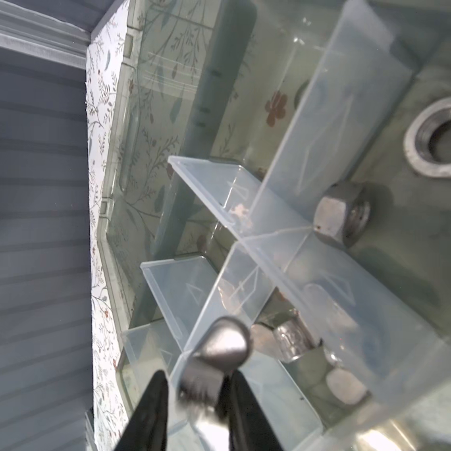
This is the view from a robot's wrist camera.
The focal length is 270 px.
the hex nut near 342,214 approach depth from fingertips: 3.3 centimetres
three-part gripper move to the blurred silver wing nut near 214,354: right: 0.7 centimetres, then up: 0.8 centimetres, then forward: 0.5 centimetres
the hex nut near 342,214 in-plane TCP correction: right: 5.7 centimetres, then up: 4.7 centimetres
